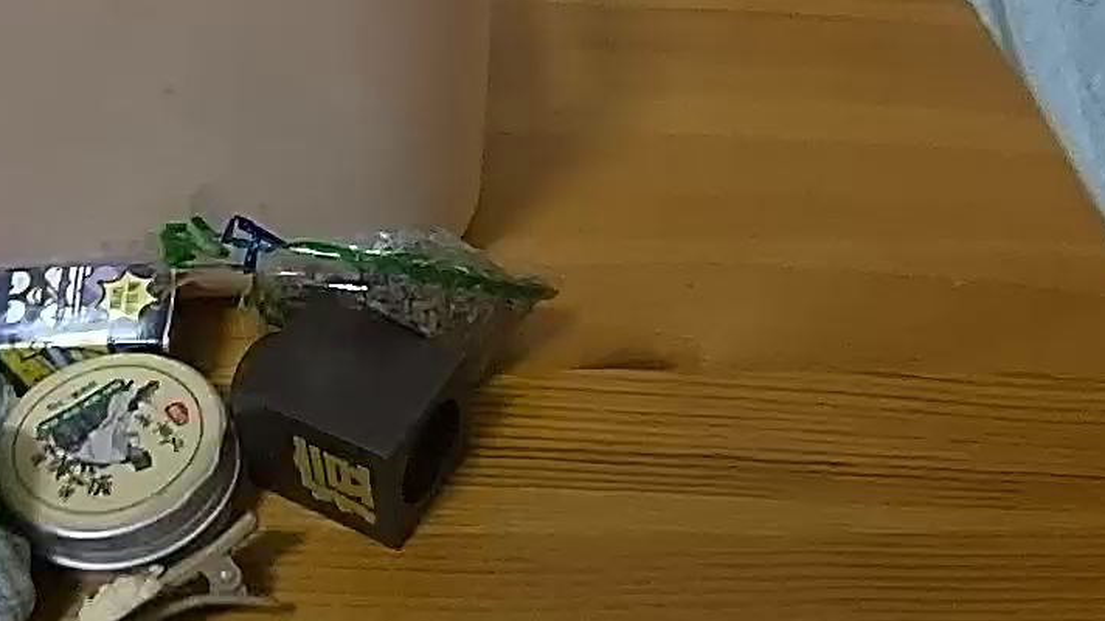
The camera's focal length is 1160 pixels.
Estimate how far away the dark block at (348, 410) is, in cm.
24.5
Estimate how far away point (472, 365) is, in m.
0.256
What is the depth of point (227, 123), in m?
0.243
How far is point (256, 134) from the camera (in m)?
0.246
